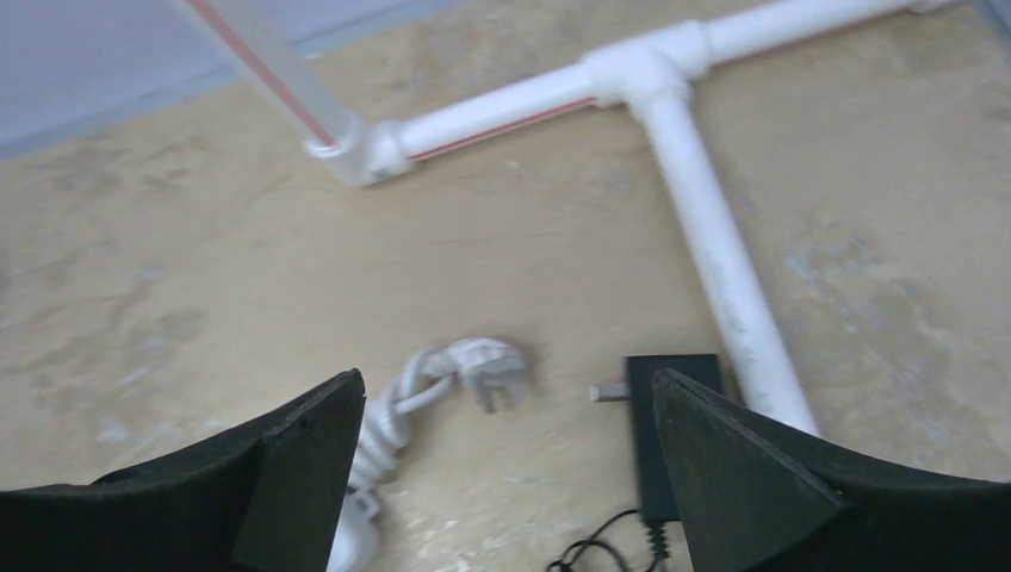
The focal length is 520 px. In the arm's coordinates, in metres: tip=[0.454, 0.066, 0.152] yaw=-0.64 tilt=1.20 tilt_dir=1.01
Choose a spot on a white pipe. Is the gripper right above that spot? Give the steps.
White pipe: at (767, 378)
Going straight down, the gripper lands at: (561, 436)
Error right in the image: about 0.096 m
Error up in the image: about 0.019 m
Image right, in the arm's axes = (cos(yaw), sin(yaw)) = (cos(-0.64), sin(-0.64)) = (0.802, -0.597)
Image up, in the arm's axes = (-sin(yaw), cos(yaw)) = (0.597, 0.802)
Move = error right * image right + error up * image up = 0.096 * (0.802, -0.597) + 0.019 * (0.597, 0.802) = (0.088, -0.042) m
New position = tip + move = (0.454, 0.066) + (0.088, -0.042) = (0.542, 0.024) m
Length of the move = sqrt(0.088^2 + (-0.042)^2) = 0.098 m
Lined up (within 0.02 m)? 0.098 >= 0.02, so no
